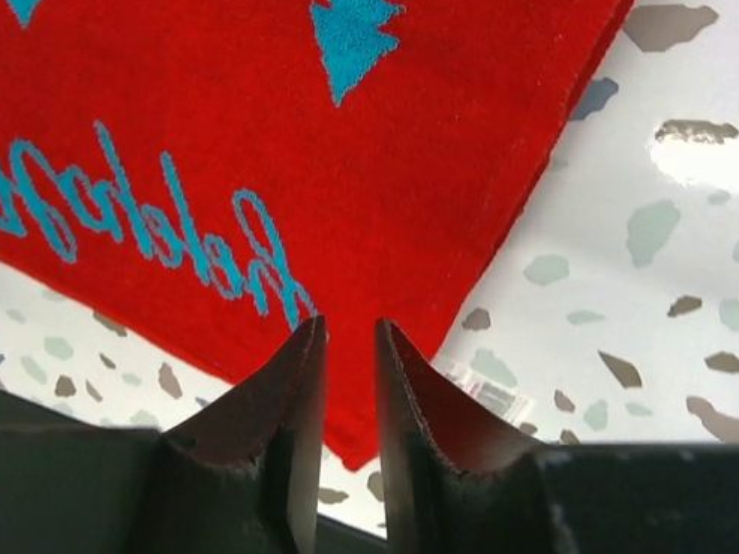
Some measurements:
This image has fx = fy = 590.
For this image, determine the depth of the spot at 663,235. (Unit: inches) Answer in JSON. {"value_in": 6.9}
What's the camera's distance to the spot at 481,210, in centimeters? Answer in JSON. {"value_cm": 18.3}
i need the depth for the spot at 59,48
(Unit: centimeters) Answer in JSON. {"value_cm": 20.0}
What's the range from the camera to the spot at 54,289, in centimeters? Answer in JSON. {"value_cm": 26.6}
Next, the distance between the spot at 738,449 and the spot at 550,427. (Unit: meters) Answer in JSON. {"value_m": 0.200}
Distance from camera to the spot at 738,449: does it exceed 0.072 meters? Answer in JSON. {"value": false}
